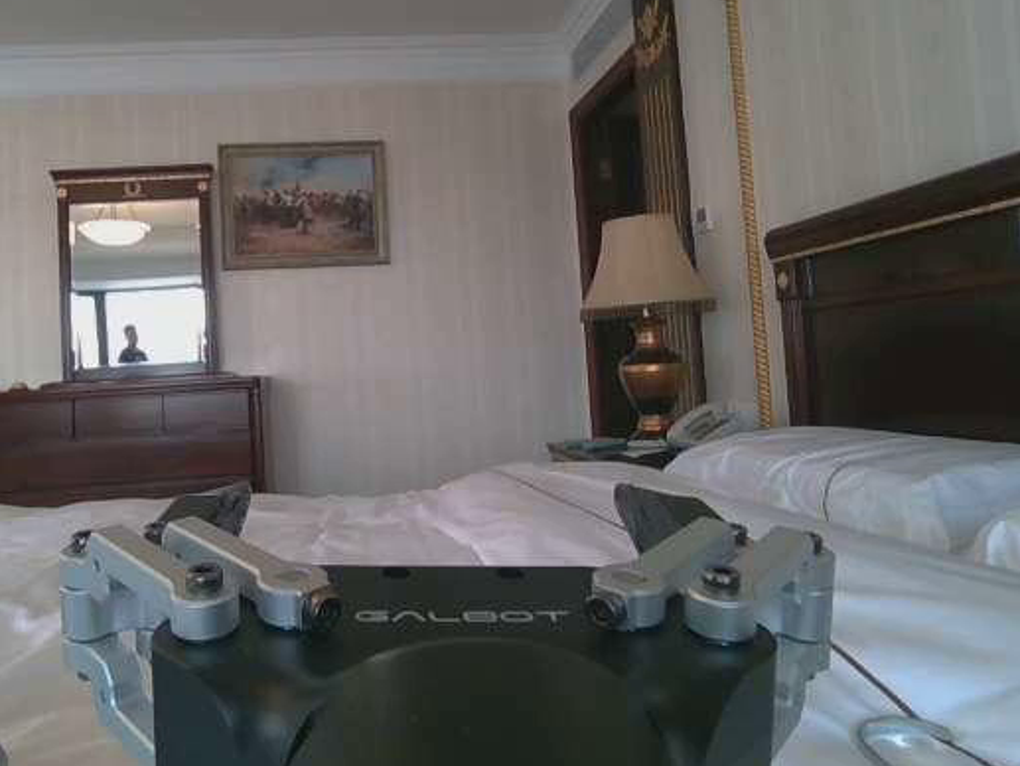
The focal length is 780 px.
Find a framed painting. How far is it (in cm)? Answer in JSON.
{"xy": [302, 206], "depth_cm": 376.7}
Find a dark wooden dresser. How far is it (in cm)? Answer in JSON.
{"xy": [66, 443], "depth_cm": 313.6}
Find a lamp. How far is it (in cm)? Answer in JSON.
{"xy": [646, 271], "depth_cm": 242.0}
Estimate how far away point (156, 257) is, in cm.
365.7
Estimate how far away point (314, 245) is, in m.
3.761
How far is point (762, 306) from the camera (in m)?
2.250
